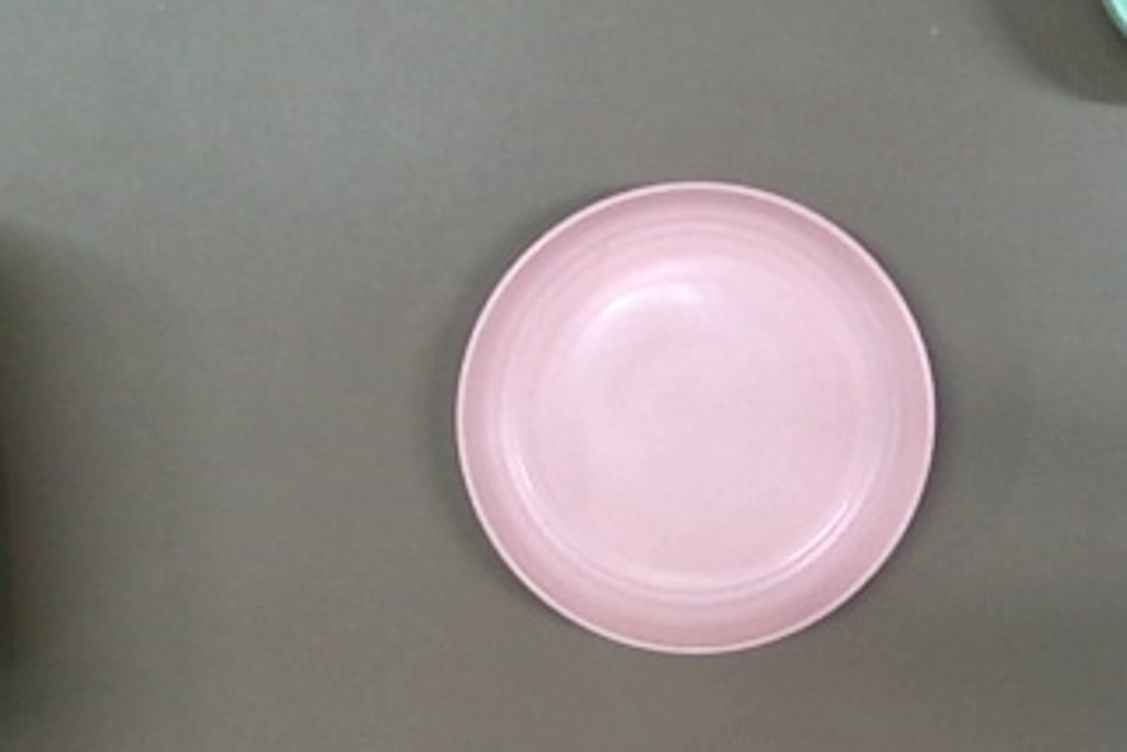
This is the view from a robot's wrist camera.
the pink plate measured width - 20.0 cm
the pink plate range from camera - 58.6 cm
